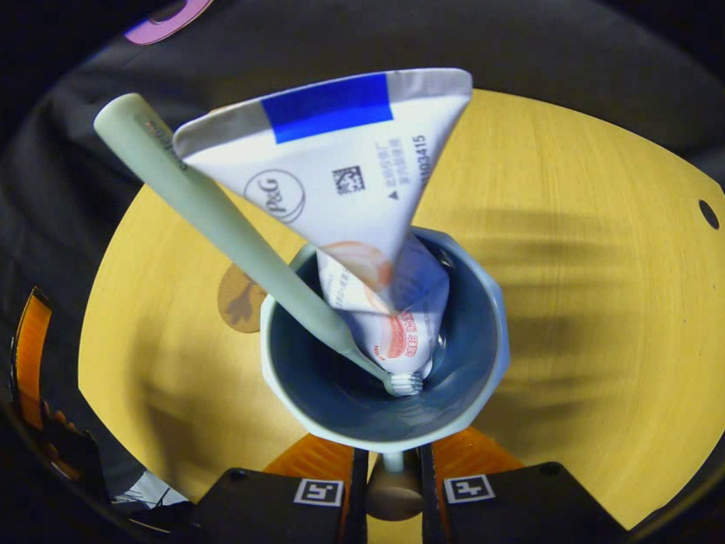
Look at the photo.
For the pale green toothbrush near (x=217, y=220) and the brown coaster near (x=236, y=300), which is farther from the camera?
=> brown coaster
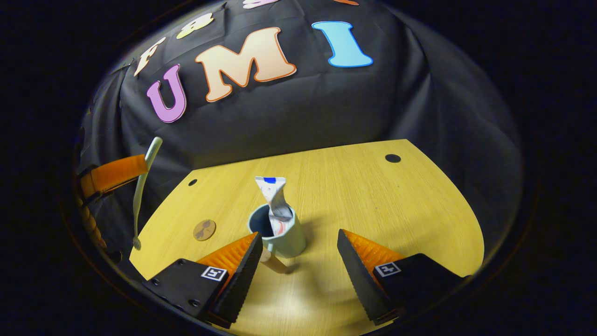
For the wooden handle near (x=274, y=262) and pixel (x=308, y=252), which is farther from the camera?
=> pixel (x=308, y=252)
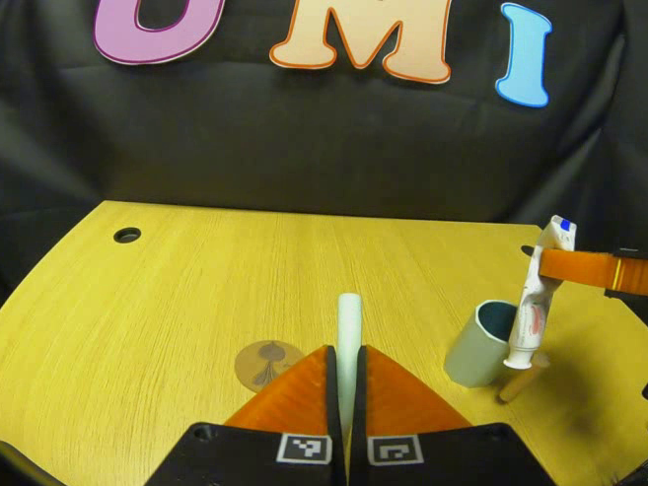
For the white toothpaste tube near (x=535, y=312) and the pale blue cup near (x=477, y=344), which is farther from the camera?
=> pale blue cup
